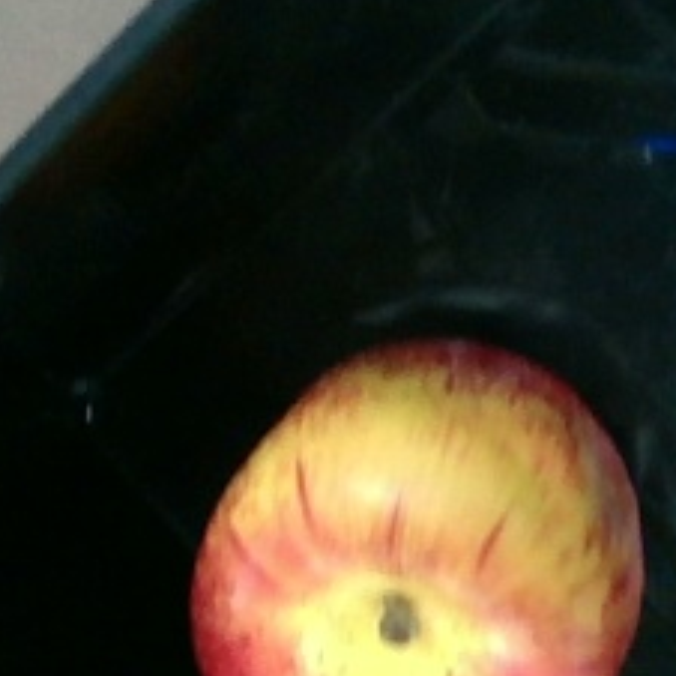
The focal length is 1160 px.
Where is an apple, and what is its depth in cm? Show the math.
Position in the image: (420, 557)
Edges: (217, 508), (624, 660)
Size in pixels = √((624 - 217)² + (660 - 508)²) = 434 px
Physical size ≈ 6.2 cm
Distance = focal length × physical size / size in pixels = 1160 × 6.2 / 434 = 16.6 cm
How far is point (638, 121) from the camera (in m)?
0.212
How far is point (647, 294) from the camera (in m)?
0.218
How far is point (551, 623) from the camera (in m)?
0.157
